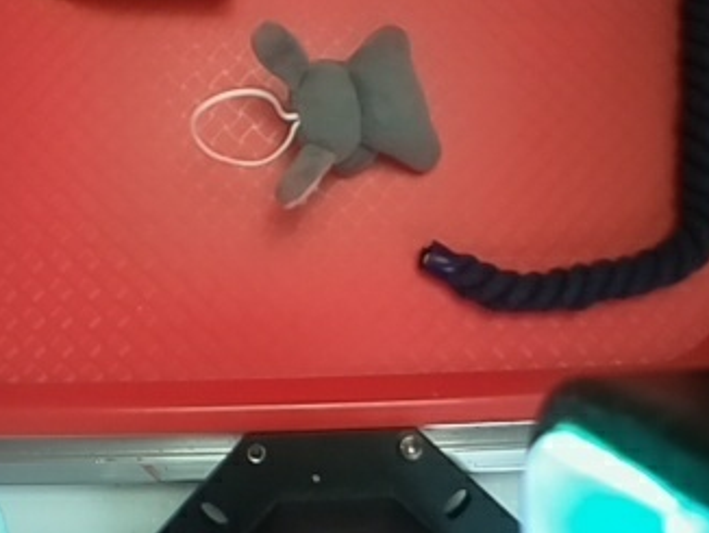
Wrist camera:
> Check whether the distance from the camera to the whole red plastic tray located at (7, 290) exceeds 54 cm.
Nope.
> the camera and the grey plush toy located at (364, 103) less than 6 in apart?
Nope.
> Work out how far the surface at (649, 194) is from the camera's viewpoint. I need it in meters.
Depth: 0.303 m.
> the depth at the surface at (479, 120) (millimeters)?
It's roughly 296 mm from the lens.
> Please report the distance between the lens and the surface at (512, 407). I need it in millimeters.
280 mm.
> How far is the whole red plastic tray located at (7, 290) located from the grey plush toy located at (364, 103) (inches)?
Just about 6.2 in.
